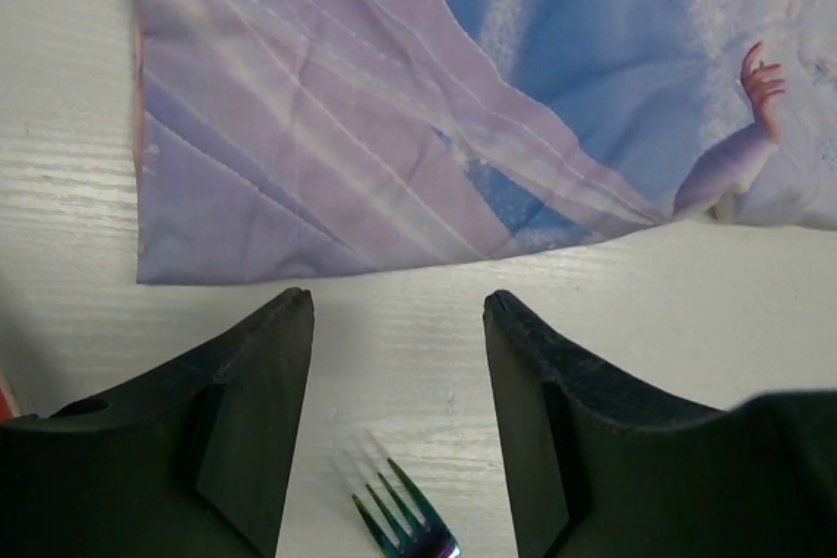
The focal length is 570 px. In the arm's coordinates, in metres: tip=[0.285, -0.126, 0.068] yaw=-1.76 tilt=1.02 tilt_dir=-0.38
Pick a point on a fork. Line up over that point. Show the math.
Fork: at (425, 554)
Spot straight below the gripper: (357, 301)
Offset right in the image ≈ 0.027 m
Offset up in the image ≈ -0.093 m
Image right, in the arm's axes = (cos(yaw), sin(yaw)) = (cos(-1.76), sin(-1.76)) = (-0.188, -0.982)
Image up, in the arm's axes = (-sin(yaw), cos(yaw)) = (0.982, -0.188)
Move = offset right * image right + offset up * image up = 0.027 * (-0.188, -0.982) + (-0.093) * (0.982, -0.188) = (-0.096, -0.009) m
Target = tip + move = (0.285, -0.126) + (-0.096, -0.009) = (0.189, -0.135) m
Distance to move = sqrt((-0.096)^2 + (-0.009)^2) = 0.096 m
Lined up before the move (within 0.02 m)? 0.096 >= 0.02, so no
